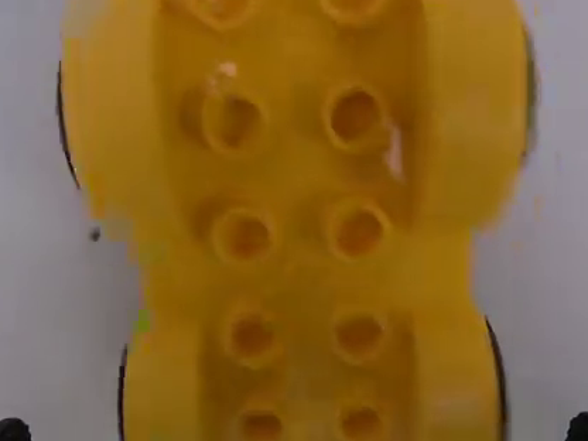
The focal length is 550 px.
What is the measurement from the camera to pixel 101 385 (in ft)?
0.371

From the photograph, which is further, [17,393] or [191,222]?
[17,393]

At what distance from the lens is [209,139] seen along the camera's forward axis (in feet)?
0.237

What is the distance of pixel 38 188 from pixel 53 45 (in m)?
0.025

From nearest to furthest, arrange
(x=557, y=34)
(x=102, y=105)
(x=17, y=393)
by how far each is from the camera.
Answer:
(x=102, y=105), (x=557, y=34), (x=17, y=393)

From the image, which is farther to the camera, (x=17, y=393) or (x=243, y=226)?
(x=17, y=393)

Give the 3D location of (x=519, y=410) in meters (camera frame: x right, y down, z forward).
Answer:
(0.047, 0.040, 0.114)

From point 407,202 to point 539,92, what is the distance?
38mm

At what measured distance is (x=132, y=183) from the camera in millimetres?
72

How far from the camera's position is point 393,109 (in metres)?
0.073

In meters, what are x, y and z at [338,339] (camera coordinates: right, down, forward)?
(0.007, 0.018, 0.081)

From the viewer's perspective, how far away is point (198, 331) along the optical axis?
82 millimetres

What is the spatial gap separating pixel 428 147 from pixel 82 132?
43 millimetres

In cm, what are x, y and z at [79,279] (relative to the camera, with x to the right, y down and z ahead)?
(-4.2, 1.1, 10.7)

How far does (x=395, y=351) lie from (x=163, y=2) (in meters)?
0.058

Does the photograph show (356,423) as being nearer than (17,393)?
Yes

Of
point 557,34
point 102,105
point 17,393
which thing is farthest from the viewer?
point 17,393

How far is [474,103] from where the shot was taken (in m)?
0.067

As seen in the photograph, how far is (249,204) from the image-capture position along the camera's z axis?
7.7 centimetres

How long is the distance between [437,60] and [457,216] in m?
0.021

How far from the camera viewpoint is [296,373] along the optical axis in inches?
3.33

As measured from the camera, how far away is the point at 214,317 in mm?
83

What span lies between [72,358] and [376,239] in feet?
0.234
